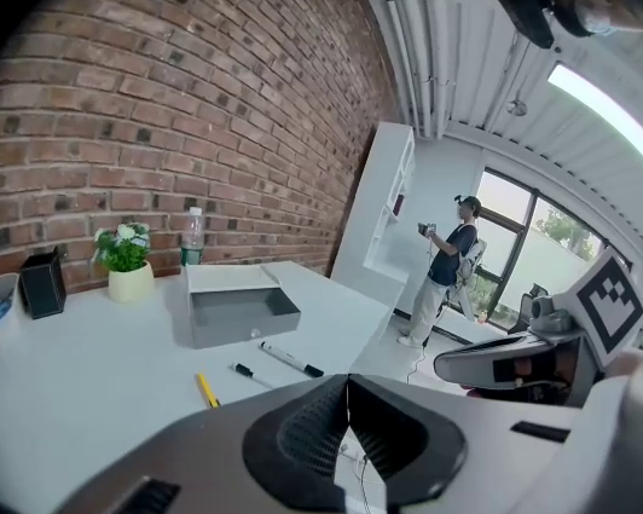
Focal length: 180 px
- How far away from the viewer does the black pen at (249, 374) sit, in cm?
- 27.0 cm
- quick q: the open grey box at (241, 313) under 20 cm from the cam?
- Nope
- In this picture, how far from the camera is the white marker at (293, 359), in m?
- 0.327 m
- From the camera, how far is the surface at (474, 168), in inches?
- 71.7 in
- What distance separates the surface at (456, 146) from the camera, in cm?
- 189.3 cm
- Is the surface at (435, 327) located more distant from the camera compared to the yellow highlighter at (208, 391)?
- Yep
